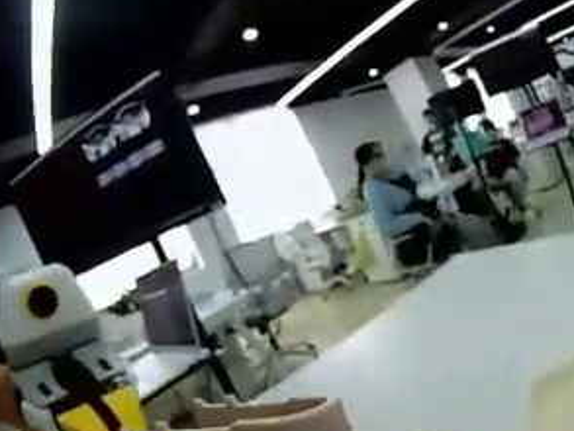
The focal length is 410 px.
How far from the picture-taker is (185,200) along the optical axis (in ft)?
3.067

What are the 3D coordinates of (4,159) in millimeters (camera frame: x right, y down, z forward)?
(-2747, -622, 3388)

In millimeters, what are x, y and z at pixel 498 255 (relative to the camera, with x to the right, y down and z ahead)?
(602, 100, 1065)

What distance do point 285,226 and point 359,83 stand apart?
2.580 m

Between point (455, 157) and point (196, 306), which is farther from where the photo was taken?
point (455, 157)

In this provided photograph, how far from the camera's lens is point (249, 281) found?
3.249 meters

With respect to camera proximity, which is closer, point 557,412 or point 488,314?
point 557,412

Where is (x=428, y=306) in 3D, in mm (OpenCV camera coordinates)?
(347, 214, 952)

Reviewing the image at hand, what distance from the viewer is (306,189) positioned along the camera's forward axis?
5.643 metres

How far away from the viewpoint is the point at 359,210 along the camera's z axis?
442.9 centimetres

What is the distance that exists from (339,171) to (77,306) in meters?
5.635

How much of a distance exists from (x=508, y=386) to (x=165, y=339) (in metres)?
0.895

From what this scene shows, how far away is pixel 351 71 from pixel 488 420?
19.059ft

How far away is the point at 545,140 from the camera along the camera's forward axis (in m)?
2.419

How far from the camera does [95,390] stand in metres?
0.211

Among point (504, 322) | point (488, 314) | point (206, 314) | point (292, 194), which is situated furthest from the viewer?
point (292, 194)

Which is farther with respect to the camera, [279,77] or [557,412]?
[279,77]

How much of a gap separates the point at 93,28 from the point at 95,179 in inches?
94.28

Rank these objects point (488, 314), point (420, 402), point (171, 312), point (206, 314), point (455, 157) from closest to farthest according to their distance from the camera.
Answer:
point (420, 402) < point (488, 314) < point (171, 312) < point (206, 314) < point (455, 157)

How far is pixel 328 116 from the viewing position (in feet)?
19.656

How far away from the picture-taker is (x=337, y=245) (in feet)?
15.713

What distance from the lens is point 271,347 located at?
120.36 inches

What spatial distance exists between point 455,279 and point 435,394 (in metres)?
0.546
